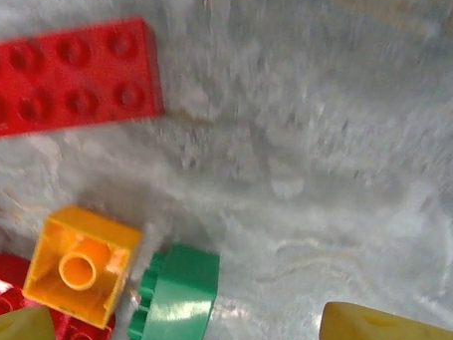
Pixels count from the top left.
Which way should I slide the picture under the crop box to centre the orange lego located at (84, 253), right or left?
right
Suppose you trimmed away the left half of the picture. Would most of the orange lego located at (84, 253) remain?
no
